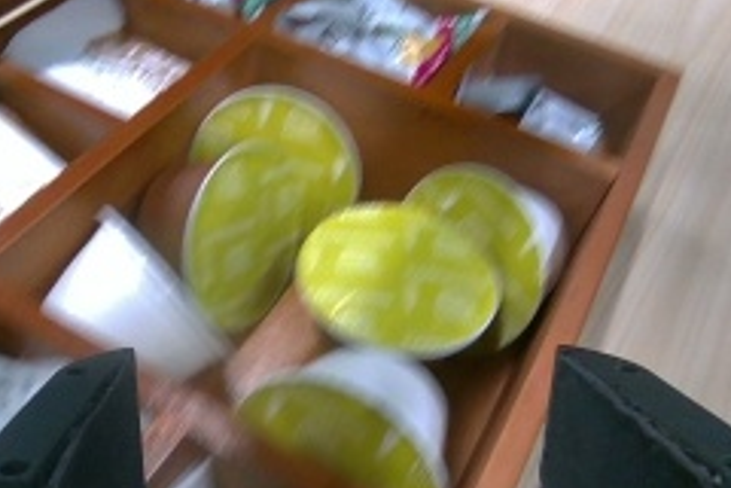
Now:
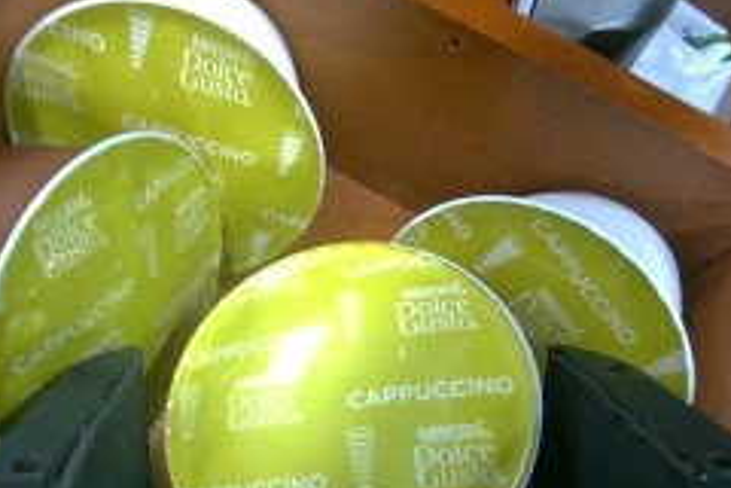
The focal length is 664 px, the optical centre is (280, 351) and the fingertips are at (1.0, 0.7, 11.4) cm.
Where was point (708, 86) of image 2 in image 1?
[564, 133]
